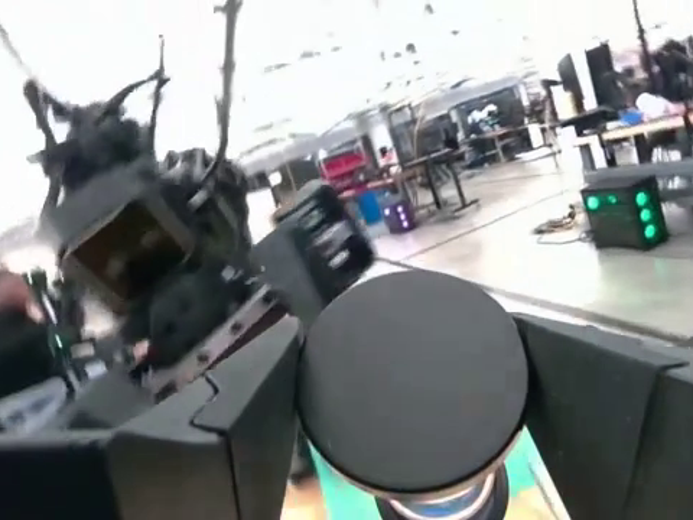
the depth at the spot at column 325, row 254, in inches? 9.1 inches
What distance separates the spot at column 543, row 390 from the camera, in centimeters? 8.3 centimeters
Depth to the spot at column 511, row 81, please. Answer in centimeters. 523.5 centimeters
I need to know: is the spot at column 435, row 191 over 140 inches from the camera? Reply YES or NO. YES
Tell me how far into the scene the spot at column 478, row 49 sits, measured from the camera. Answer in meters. 5.117 meters
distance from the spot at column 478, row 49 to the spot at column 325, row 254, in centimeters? 561.4 centimeters
